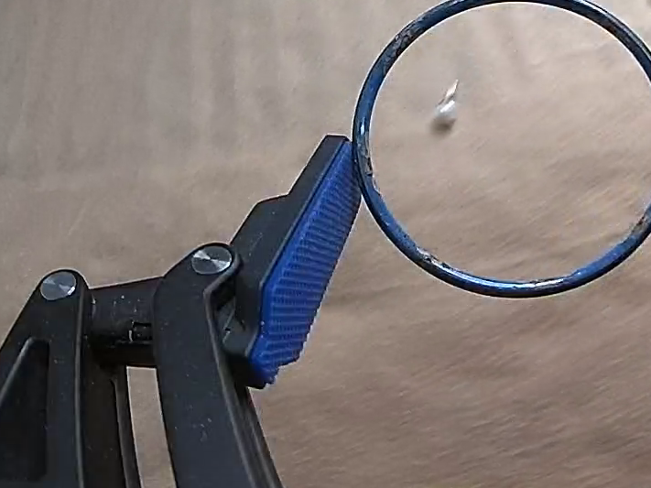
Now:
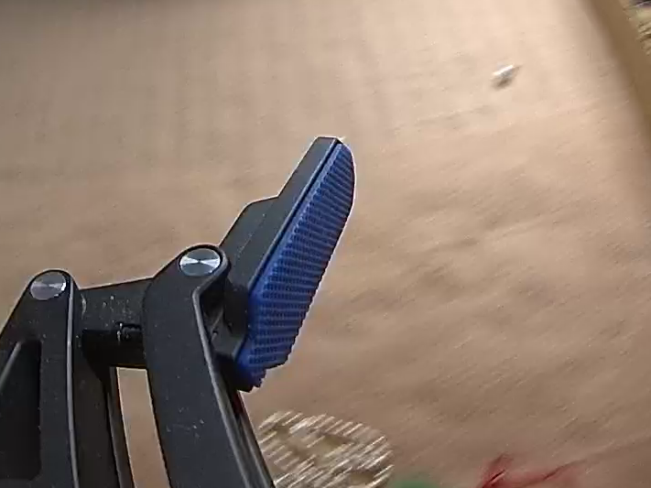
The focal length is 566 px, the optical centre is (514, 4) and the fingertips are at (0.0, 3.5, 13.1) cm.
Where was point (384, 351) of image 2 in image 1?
[552, 388]
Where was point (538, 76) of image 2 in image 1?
out of view
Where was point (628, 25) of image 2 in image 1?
out of view
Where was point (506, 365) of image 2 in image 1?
out of view
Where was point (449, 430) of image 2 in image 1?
[638, 480]
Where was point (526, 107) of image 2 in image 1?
out of view
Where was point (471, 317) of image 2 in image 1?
out of view
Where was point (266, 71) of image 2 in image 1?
out of view
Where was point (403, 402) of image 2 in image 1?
[579, 454]
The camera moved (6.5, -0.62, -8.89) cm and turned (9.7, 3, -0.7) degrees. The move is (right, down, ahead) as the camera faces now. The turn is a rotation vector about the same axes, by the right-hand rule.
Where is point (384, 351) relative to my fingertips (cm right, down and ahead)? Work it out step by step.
Same point in image 1: (552, 388)
Lens distortion: large, but it mostly cancels out here
Corrected for the turn = (552, 388) rotated by (-9.7, -3, 0.7) degrees = (520, 547)
Parallax in y = 547 - 351 = 196 px
Pixels from centre = 547 - 4 = 543 px
Depth = (focal length * move down - pixels from centre * move ahead) / parallax = (566 * (-0.62) - 543 * (-8.89)) / 196 = (-350.92 - (-4827.27)) / 196 = 4476.35 / 196 = 22.8 cm
Right of the camera ≈ -6.2 cm
Down from the camera ≈ 16.6 cm
Offset = (right, down, depth) - fingertips = (-6.2, 16.6, 22.8) - (0.0, 3.5, 13.1) = (-6.2, 13.1, 9.7) cm
Between the fingers? no
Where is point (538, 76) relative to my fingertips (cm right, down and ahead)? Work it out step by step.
Same point in image 1: out of view, so can't triangulate
Estimated depth ≈ 37.0 cm
Right of the camera = (x - centre x) * depth / focal length = (538 - 514) * 37.0 / 566 = 1.6 cm
Down from the camera = (y - centre y) * depth / focal length = (76 - 4) * 37.0 / 566 = 4.7 cm
Offset = (right, down, depth) - fingertips = (1.6, 4.7, 37.0) - (0.0, 3.5, 13.1) = (1.6, 1.2, 23.9) cm
Between the fingers? no
